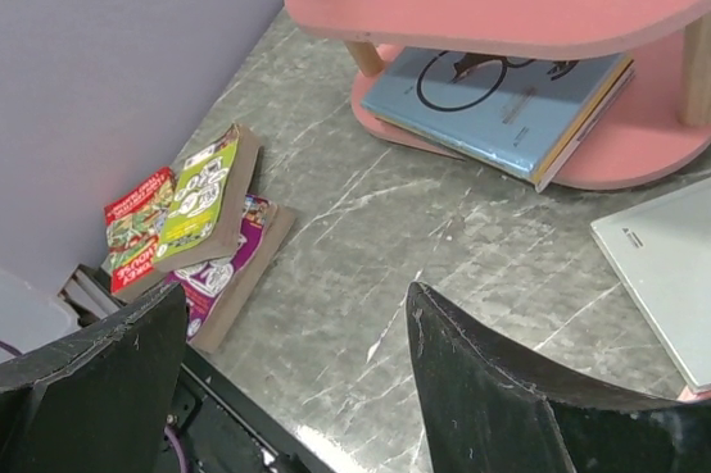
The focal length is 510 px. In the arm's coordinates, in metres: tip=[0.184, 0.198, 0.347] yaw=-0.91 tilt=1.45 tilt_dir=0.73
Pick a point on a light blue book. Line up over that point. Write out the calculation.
Light blue book: at (512, 113)
Spot straight below the gripper: (528, 450)
Error right in the image ≈ 0.059 m (measured in the arm's xy plane; from this camera angle, the point appears left of the landing spot)
Error up in the image ≈ 0.270 m
Image right, in the arm's axes = (cos(yaw), sin(yaw)) = (cos(-0.91), sin(-0.91)) = (0.614, -0.790)
Image up, in the arm's axes = (-sin(yaw), cos(yaw)) = (0.790, 0.614)
Move = error right * image right + error up * image up = 0.059 * (0.614, -0.790) + 0.270 * (0.790, 0.614) = (0.250, 0.119) m
New position = tip + move = (0.184, 0.198) + (0.250, 0.119) = (0.434, 0.317) m
Length of the move = sqrt(0.250^2 + 0.119^2) = 0.277 m
Lined up to begin with (within 0.02 m)? 0.277 >= 0.02, so no
